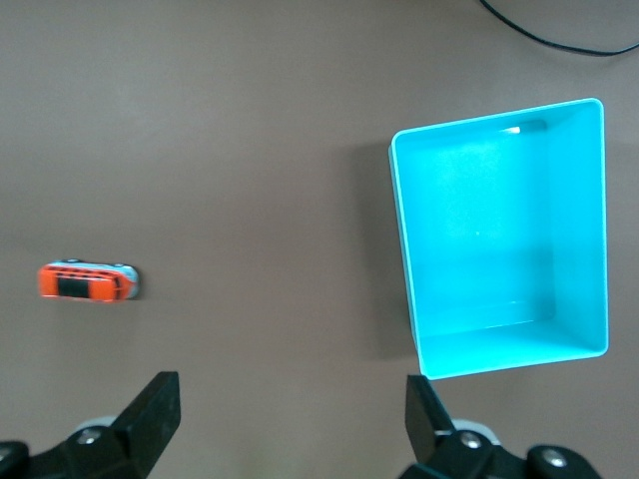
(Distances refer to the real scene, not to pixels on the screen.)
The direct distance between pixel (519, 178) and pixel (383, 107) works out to 21.9 centimetres.
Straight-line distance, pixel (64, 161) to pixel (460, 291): 61.7 centimetres.
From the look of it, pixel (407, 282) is 51.6 centimetres from the camera.
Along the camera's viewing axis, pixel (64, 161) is 55.8 centimetres out.
